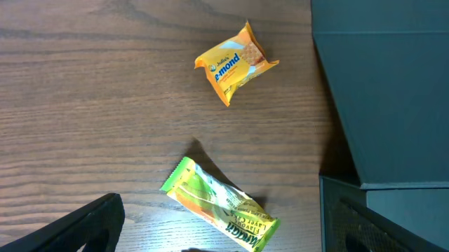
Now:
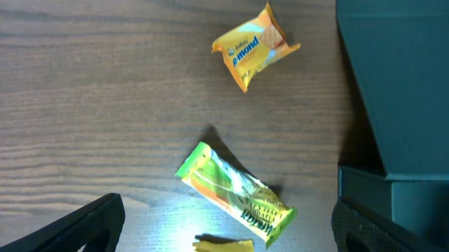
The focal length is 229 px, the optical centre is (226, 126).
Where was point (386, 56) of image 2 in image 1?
[358, 71]
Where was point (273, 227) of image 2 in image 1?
[258, 239]
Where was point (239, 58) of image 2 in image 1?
[221, 74]
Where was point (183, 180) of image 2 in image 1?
[168, 195]
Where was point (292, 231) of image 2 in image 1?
[277, 242]
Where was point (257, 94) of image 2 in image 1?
[239, 107]
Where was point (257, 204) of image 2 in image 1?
[242, 216]
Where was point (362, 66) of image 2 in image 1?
[337, 80]
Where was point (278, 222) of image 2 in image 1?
[263, 234]
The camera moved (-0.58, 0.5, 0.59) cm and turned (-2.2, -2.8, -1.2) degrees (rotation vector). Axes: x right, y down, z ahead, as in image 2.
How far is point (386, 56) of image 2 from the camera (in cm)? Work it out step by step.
Match in image 1: (358, 71)
Lens distortion: small
Corrected for the turn = (358, 71) rotated by (2.2, 2.8, 1.2) degrees = (376, 63)
Disparity in x = 376 - 386 = -10 px
Pixels from centre = 376 - 226 = 150 px
Depth = (focal length * move right - pixels from centre * move ahead) / disparity = (229 * (-0.58) - 150 * 0.59) / (-10) = (-132.82 - 88.5) / (-10) = -221.32 / (-10) = 22.1 cm
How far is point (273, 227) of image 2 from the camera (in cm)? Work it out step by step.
Match in image 1: (258, 239)
Lens distortion: small
Corrected for the turn = (258, 239) rotated by (2.2, 2.8, 1.2) degrees = (267, 230)
Disparity in x = 267 - 273 = -6 px, too small to triangulate
Depth by eye ≈ 21.8 cm
